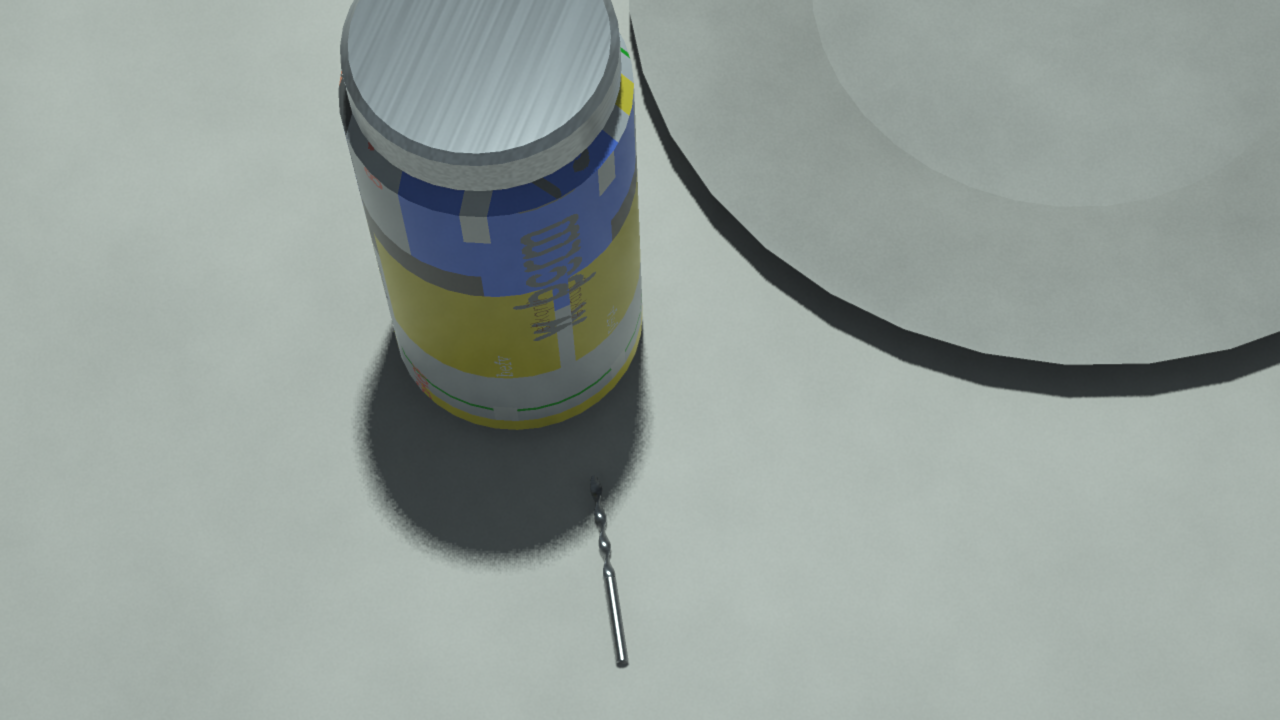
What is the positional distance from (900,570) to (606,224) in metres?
0.132

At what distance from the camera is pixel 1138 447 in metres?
0.640

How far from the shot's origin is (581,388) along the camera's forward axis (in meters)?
0.628

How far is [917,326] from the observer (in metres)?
0.641

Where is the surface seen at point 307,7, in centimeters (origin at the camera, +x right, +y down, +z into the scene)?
(-9.8, -10.4, 70.5)

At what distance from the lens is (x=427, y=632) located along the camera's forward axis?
0.622 m

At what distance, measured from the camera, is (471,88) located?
52.4 cm

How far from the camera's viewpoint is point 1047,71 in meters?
0.687

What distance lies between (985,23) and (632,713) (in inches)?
9.04

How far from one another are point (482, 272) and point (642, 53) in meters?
0.144

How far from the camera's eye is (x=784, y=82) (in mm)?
681

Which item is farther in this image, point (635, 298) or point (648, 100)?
point (648, 100)

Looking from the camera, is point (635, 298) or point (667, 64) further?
point (667, 64)

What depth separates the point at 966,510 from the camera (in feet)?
2.078

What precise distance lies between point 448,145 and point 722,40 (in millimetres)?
185

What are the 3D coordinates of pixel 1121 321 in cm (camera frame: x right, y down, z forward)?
(12.9, -1.0, 64.2)
